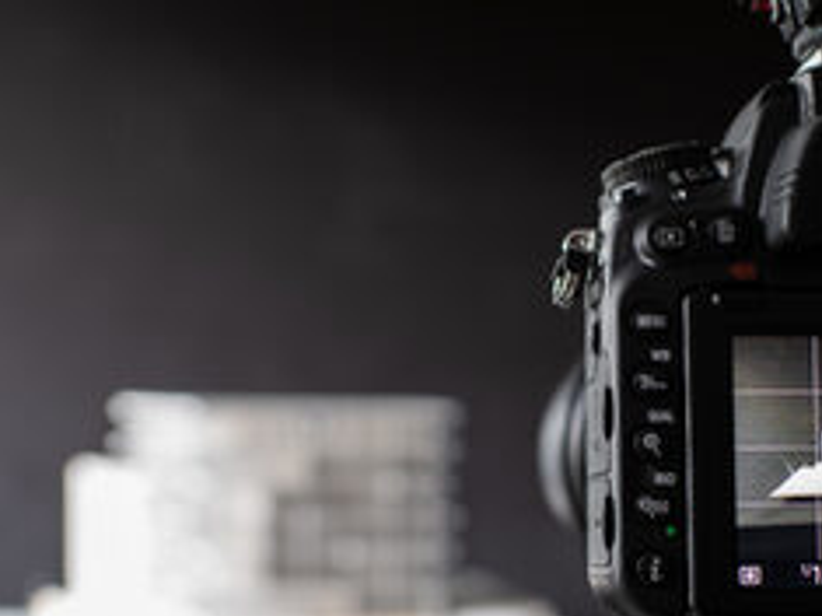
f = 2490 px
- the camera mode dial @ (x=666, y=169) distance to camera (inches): 20.4
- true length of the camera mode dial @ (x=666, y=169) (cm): 2.5
